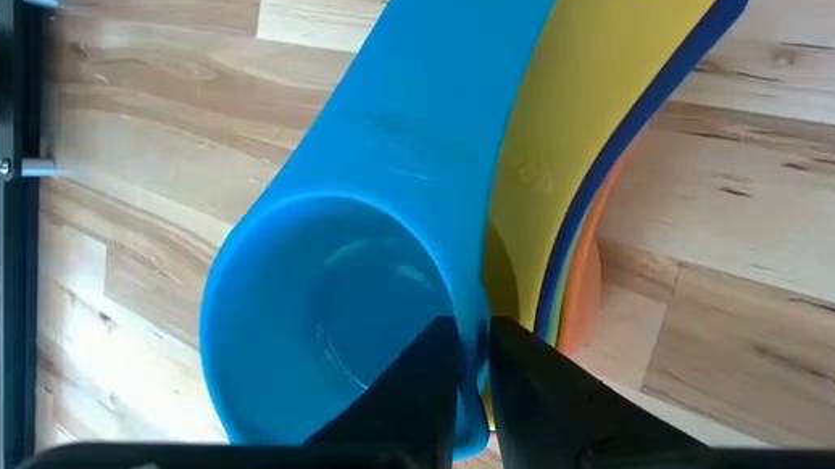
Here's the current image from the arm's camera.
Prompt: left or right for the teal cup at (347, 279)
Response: Left

